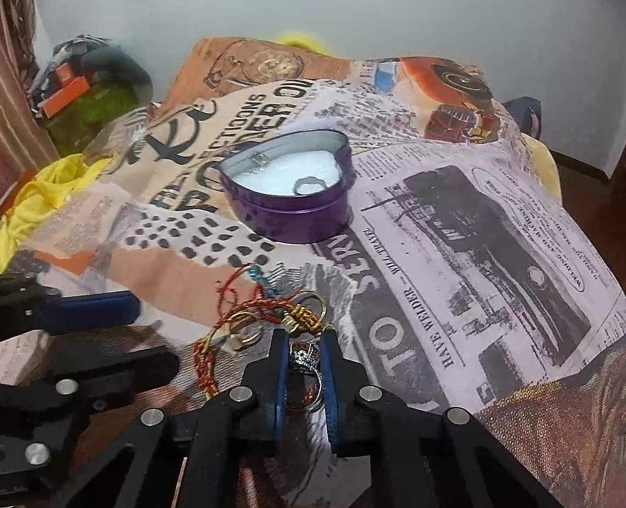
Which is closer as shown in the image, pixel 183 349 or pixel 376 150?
pixel 183 349

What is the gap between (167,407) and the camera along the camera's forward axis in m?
0.106

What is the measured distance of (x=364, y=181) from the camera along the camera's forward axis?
218 millimetres

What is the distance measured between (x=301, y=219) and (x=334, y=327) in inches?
2.61

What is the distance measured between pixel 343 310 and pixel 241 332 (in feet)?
0.171

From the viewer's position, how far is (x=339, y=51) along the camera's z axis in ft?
3.663

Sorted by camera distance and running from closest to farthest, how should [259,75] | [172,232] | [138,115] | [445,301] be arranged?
[445,301], [172,232], [259,75], [138,115]

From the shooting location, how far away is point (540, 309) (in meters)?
0.117

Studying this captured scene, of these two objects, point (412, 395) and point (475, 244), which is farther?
point (475, 244)

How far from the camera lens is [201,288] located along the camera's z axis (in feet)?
0.518

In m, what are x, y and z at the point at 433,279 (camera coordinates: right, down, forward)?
(0.064, 0.013, 0.141)

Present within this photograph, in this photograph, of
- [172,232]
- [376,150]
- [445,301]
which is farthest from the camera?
[376,150]

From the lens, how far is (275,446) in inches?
2.45

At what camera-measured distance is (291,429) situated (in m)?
0.101

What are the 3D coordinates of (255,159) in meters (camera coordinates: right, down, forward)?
(-0.046, -0.077, 0.219)

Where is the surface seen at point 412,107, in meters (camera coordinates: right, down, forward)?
(0.134, -0.195, 0.328)

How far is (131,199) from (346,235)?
7.44 inches

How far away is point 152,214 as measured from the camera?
21.1 cm

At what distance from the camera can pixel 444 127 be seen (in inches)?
12.06

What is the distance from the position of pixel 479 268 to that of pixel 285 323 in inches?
4.40

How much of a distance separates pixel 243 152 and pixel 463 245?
173 millimetres

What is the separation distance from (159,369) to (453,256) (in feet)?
0.517
